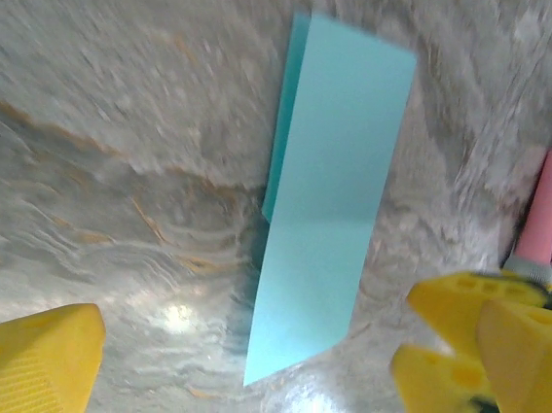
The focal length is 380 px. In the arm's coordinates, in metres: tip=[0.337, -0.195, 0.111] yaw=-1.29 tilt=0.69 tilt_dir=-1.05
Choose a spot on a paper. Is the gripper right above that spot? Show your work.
Paper: at (331, 199)
Spot straight below the gripper: (150, 213)
Error right in the image ≈ 0.103 m
Error up in the image ≈ -0.015 m, after correcting for the viewing angle (in raw pixels, the point is above the landing spot)
Image right, in the arm's axes = (cos(yaw), sin(yaw)) = (cos(-1.29), sin(-1.29)) = (0.277, -0.961)
Image up, in the arm's axes = (-sin(yaw), cos(yaw)) = (0.961, 0.277)
Move = error right · image right + error up · image up = 0.103 · (0.277, -0.961) + (-0.015) · (0.961, 0.277) = (0.014, -0.103) m
Goal = tip + move = (0.337, -0.195) + (0.014, -0.103) = (0.351, -0.298) m
Distance to move = √(0.014² + (-0.103)²) = 0.104 m
Lined up (within 0.02 m)? 0.104 ≥ 0.02, so no
